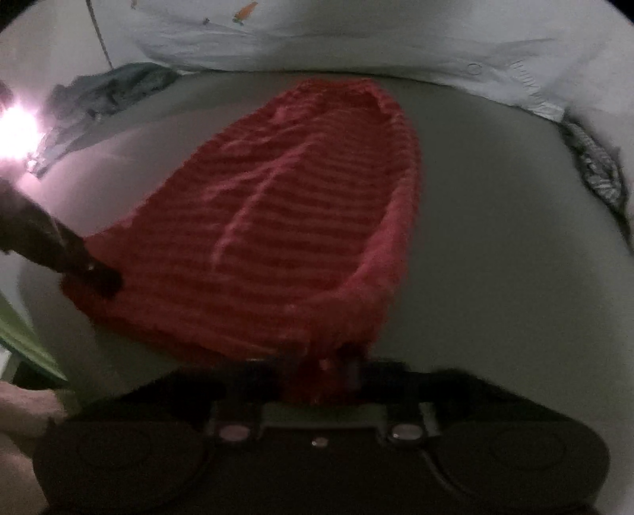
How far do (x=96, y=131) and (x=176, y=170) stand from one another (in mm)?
527

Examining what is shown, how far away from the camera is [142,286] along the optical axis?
0.580 ft

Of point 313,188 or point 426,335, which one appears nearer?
point 426,335

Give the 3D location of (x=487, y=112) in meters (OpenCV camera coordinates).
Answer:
(0.267, -0.267, 0.372)

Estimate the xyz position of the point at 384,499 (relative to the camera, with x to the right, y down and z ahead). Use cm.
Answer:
(1.1, 4.0, 4.0)

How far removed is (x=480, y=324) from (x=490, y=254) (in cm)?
6.4

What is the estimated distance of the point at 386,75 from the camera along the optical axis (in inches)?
18.14

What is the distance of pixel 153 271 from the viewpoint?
0.617 ft

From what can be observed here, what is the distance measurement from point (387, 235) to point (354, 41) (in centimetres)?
45.4

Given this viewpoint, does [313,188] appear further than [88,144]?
No

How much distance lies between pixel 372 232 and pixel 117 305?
0.629ft

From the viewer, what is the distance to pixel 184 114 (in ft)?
1.390

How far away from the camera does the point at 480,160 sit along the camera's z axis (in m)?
0.279

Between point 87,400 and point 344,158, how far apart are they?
294 mm

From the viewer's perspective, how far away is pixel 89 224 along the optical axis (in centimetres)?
25.9

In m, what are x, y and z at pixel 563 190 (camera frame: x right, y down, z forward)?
(0.280, -0.099, 0.248)

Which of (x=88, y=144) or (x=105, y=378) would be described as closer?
(x=105, y=378)

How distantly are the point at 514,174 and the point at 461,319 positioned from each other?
0.692 feet

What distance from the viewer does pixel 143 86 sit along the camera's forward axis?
57.2 cm

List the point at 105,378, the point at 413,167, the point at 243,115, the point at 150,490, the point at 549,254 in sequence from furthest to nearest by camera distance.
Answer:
the point at 243,115 → the point at 413,167 → the point at 549,254 → the point at 105,378 → the point at 150,490

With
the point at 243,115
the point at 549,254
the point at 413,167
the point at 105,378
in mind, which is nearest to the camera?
the point at 105,378

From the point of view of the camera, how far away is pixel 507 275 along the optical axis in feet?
0.610

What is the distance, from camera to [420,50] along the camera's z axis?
380mm
